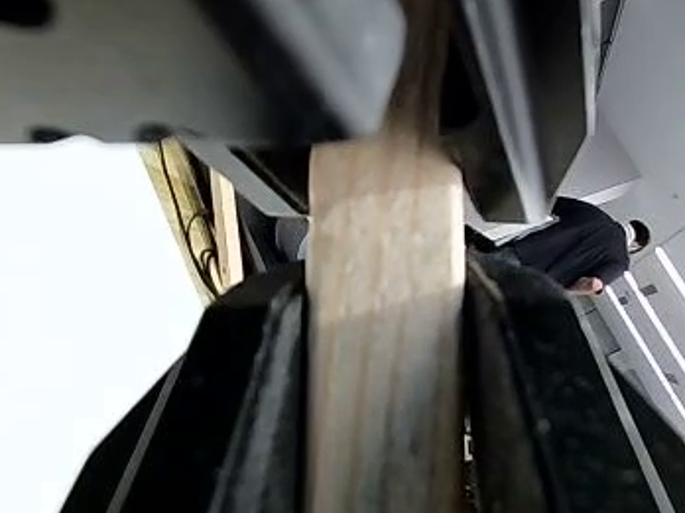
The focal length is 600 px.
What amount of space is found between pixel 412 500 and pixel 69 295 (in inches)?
11.88

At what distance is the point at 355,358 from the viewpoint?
80 millimetres

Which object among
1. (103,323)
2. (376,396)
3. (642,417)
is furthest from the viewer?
(103,323)

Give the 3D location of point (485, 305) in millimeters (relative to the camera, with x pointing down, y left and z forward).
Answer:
(6, -18, 76)

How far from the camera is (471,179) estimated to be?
0.090m

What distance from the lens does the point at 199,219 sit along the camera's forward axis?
1.830ft

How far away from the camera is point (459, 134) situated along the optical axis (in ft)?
0.268

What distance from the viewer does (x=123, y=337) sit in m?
0.360

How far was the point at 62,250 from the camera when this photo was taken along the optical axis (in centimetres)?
35.1

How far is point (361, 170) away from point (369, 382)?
0.029 m

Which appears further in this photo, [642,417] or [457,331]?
[457,331]

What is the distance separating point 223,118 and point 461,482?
0.056 meters

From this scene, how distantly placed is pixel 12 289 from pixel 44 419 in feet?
0.217

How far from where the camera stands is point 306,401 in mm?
80

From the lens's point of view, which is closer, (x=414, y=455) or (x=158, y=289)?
(x=414, y=455)

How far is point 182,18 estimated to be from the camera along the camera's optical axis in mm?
44

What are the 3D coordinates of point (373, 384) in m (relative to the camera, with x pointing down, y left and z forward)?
(0.017, -0.004, 0.080)

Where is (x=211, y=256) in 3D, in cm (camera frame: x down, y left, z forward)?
(0.0, 11.5, 53.9)

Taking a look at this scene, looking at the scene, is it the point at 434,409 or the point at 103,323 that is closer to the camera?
the point at 434,409

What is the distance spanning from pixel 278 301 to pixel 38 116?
3.4 centimetres

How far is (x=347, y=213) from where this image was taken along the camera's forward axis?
3.30 inches

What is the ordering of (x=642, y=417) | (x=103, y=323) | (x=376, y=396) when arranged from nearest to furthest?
(x=642, y=417)
(x=376, y=396)
(x=103, y=323)

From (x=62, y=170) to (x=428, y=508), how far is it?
0.375m
